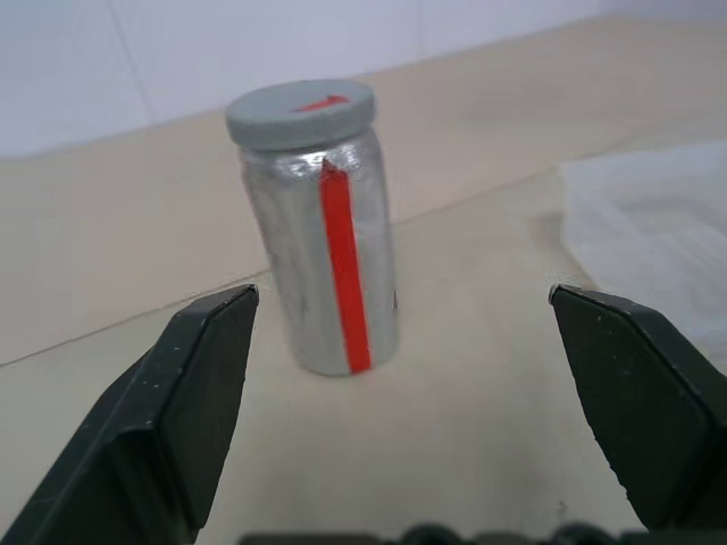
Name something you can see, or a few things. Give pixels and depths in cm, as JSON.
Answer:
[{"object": "jar", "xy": [324, 273], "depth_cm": 16.9}]

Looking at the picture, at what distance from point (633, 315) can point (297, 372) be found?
14.9cm

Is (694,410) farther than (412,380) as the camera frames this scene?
No

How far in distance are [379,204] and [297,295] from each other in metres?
0.048

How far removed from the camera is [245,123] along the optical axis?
0.486 feet

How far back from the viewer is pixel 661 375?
0.218ft

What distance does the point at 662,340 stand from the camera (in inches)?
2.79

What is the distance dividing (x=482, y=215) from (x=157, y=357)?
0.253m

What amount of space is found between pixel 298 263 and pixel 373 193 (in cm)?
3.8

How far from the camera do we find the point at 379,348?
0.195 m

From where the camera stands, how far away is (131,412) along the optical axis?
0.060 metres

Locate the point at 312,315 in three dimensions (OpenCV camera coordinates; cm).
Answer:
(-2.0, 1.6, 18.1)

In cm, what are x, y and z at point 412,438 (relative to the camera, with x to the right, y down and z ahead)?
(1.8, 6.1, 16.5)

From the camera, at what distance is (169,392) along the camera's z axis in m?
0.062

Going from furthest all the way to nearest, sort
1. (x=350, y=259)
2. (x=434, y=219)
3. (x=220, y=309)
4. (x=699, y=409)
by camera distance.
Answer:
(x=434, y=219) → (x=350, y=259) → (x=220, y=309) → (x=699, y=409)

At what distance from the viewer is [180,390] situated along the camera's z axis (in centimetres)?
6.3

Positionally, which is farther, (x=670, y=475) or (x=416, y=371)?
(x=416, y=371)

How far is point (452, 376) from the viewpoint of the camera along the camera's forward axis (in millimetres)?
187
